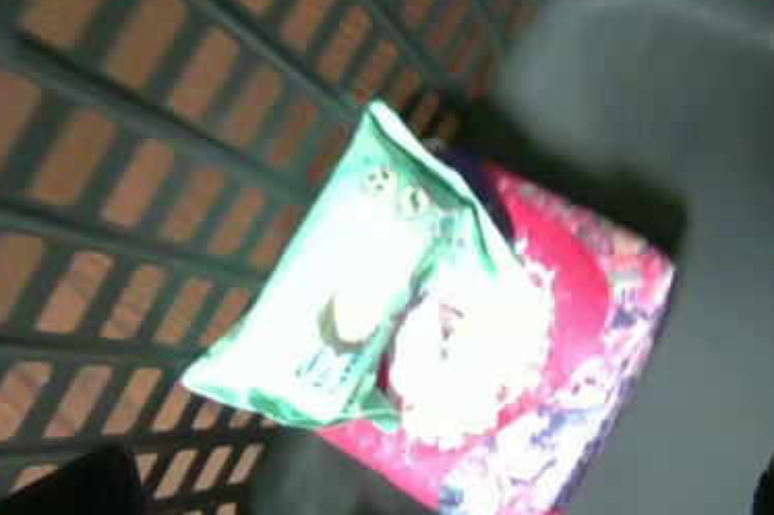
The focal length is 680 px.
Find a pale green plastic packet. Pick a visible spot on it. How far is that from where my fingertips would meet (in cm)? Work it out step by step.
Where the fingertips would meet: pixel (436, 485), depth ≈ 9.5 cm
Pale green plastic packet: pixel (394, 224), depth ≈ 23.9 cm
Forward = object depth − fingertip depth = 23.9 − 9.5 = 14.4 cm
Right of the fingertips ≈ -1.6 cm
Down from the fingertips ≈ -4.2 cm
Total distance = √(forward² + right² + down²) = √(14.4² + (-1.6)² + (-4.2)²) = 15.1 cm
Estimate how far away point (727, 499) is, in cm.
27.6
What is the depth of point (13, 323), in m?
0.181
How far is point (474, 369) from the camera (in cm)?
25.6
